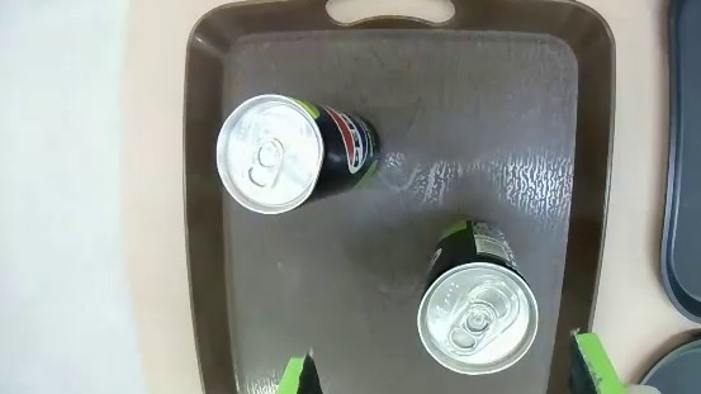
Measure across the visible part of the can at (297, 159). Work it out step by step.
True size ≈ 4.6 cm
Edges: (297, 99), (297, 207)
Apparent size = 207 − 99 = 108 px
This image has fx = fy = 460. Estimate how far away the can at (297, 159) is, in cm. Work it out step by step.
Distance = focal length × true size ÷ apparent size = 460 × 4.6 ÷ 108 = 19.6 cm
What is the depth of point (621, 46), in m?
0.27
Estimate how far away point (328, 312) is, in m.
0.33
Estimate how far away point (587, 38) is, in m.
0.26
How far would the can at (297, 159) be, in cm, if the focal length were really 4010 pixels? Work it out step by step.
Distance = focal length × true size ÷ apparent size = 4010 × 4.6 ÷ 108 = 170.8 cm
